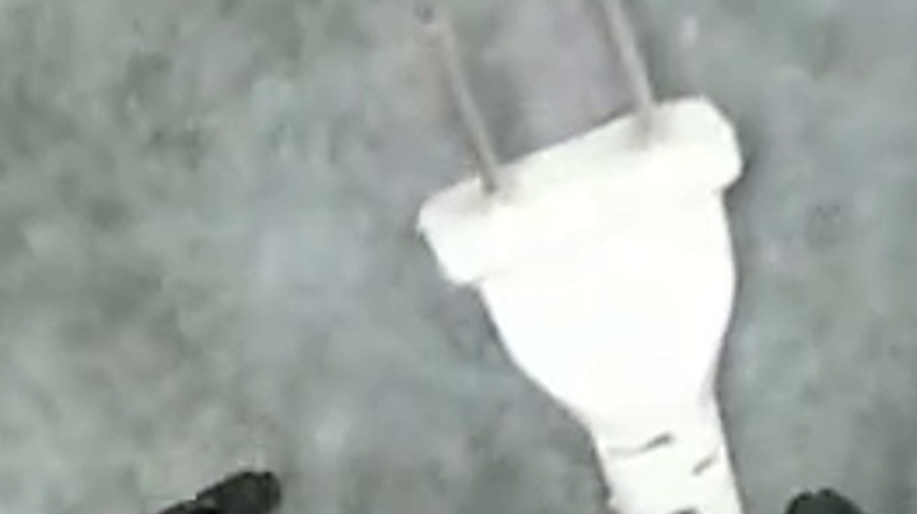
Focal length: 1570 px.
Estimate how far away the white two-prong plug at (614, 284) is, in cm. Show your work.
Real size ≈ 2.1 cm
Edges: (508, 355), (727, 210)
Size in the image = √((727 - 508)² + (355 - 210)²) = 263 px
Distance = focal length × real size / size in the image = 1570 × 2.1 / 263 = 12.5 cm
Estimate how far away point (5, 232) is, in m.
0.12
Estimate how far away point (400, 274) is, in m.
0.13
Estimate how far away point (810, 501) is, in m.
0.13
